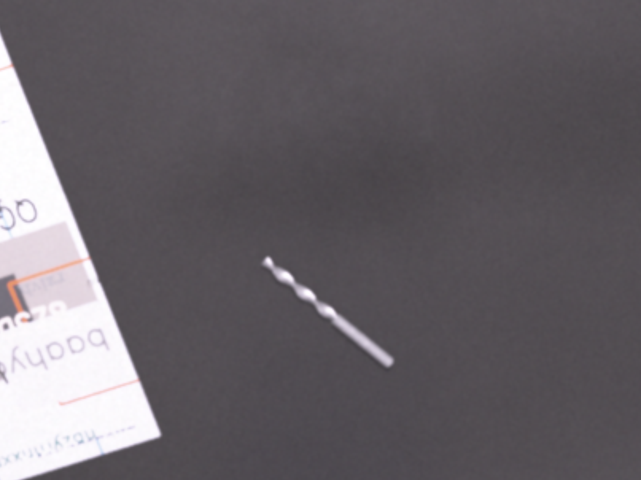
Report the depth value at the surface at (563,367). Answer in millimetres.
Answer:
257mm
What's the camera depth reading for the surface at (579,42)? Answer in millimetres.
Answer:
233mm
How far back from the lens is the surface at (113,331)? Answer in millimetres.
Answer:
251mm
What is the distance between the camera and the surface at (576,209)? Answer in millimetres.
Answer:
245mm
Find the distance between the surface at (608,348) and the camera. Answer in millimetres.
Answer:
256mm
From this vantage point, how far off is the surface at (190,77)? Answer in millimetres.
Answer:
233mm
From where this photo was taken, how far away is the surface at (371,426)? Answer in millimetres.
Answer:
260mm
